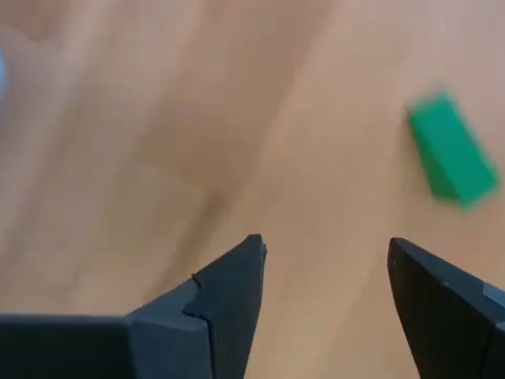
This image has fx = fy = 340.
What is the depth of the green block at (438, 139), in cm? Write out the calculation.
Physical span ~ 6.6 cm
Opposite edges: (416, 103), (477, 202)
Span in pixels = sqrt((477 - 416)**2 + (202 - 103)**2) = 116 px
Depth = focal length * physical span / span in pixels = 340 * 6.6 / 116 = 19.3 cm
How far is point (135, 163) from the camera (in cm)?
15.5
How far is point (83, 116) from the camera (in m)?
0.14
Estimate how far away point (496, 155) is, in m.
0.22
